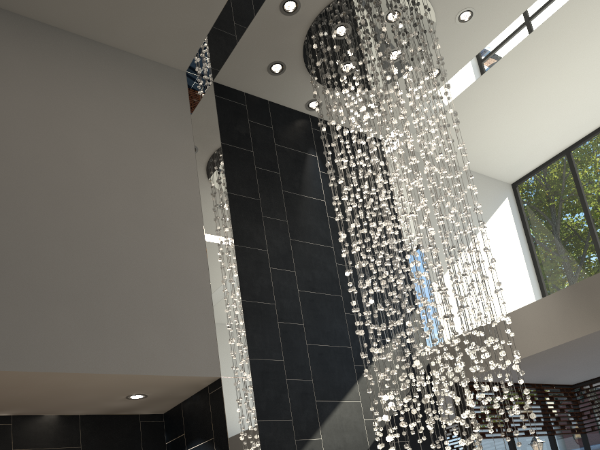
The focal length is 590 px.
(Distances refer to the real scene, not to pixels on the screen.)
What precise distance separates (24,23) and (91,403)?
10.6 feet

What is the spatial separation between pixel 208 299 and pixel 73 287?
3.73 feet

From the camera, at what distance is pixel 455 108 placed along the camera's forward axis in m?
7.46

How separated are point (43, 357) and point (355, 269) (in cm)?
337

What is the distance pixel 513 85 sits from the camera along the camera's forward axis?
727 centimetres

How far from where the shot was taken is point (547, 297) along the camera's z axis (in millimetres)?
5727

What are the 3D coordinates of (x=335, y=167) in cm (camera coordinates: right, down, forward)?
(39, -62, 697)

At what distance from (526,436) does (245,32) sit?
5.27 m

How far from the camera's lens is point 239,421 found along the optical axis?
4.67 metres

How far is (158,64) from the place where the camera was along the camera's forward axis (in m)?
6.13

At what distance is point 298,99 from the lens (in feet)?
22.6

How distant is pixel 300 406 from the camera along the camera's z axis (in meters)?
5.09

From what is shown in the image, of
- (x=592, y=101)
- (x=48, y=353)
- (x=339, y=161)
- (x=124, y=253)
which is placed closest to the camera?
(x=48, y=353)

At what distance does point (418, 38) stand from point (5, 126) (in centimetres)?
394

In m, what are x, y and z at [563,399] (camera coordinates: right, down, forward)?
(3.49, 2.26, 7.49)

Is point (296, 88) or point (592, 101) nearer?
point (296, 88)

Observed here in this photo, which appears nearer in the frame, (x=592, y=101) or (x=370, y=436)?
(x=370, y=436)

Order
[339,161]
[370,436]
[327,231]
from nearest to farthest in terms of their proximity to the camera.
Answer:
[370,436] < [339,161] < [327,231]

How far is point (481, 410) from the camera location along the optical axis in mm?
4898

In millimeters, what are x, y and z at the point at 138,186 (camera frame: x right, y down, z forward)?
(-1398, -317, 5286)

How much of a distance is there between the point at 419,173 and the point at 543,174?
4382 millimetres

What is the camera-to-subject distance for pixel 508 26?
6498 mm

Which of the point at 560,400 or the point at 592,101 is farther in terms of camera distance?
the point at 592,101
